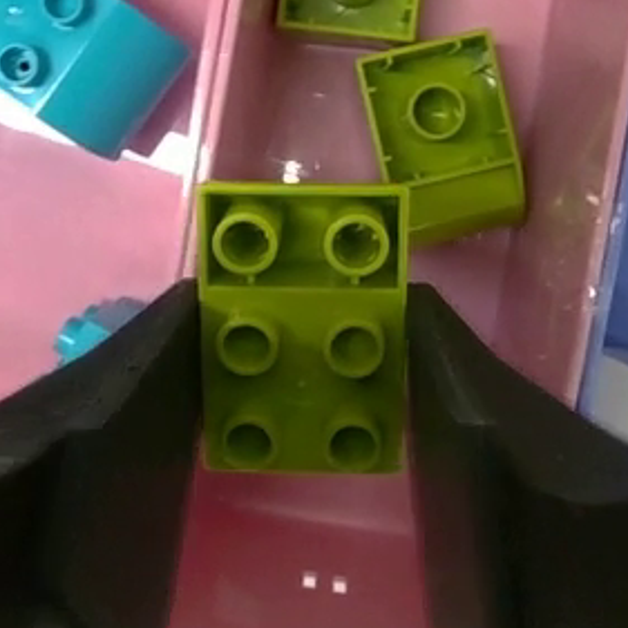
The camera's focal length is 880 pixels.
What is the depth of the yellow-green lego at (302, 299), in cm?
13.8
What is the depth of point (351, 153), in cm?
22.5
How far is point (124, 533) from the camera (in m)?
0.09
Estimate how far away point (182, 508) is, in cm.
12.7
